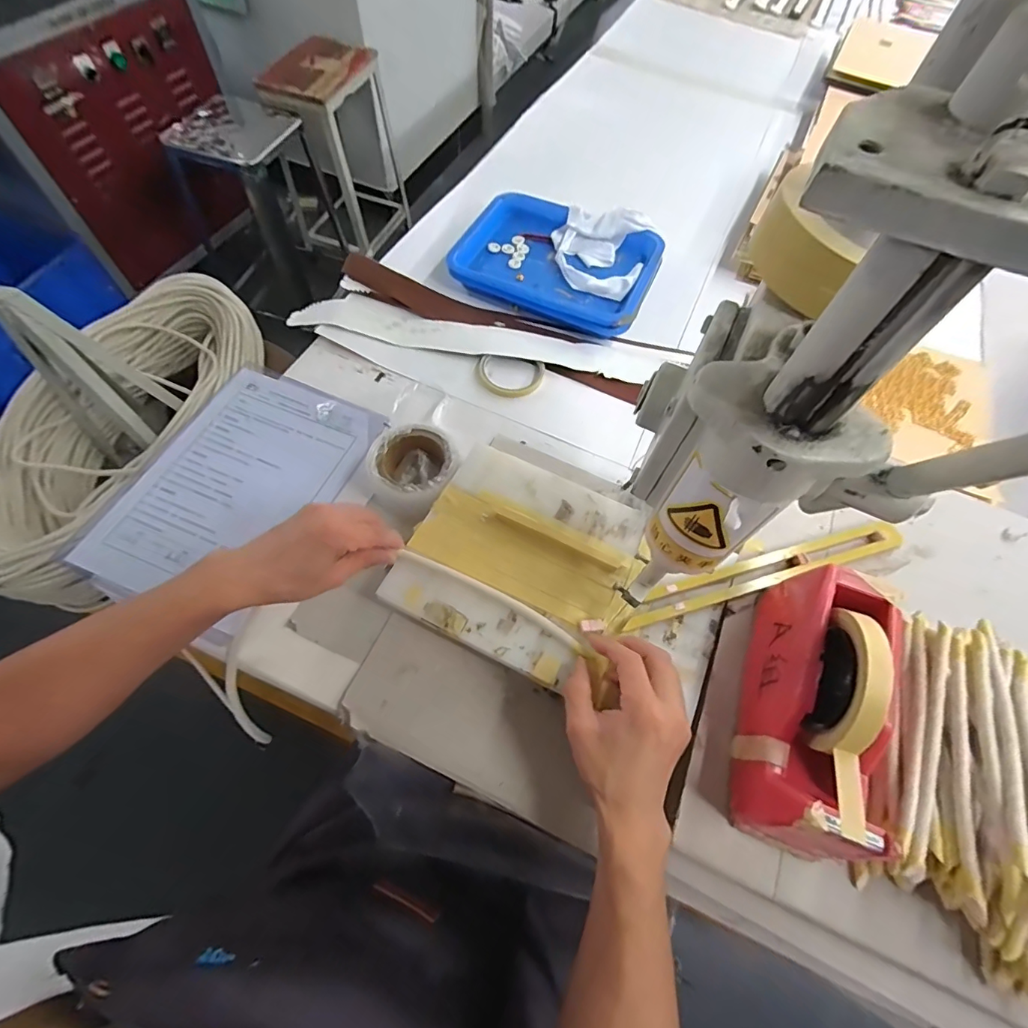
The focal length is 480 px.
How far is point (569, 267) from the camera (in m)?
0.71
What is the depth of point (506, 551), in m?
0.46
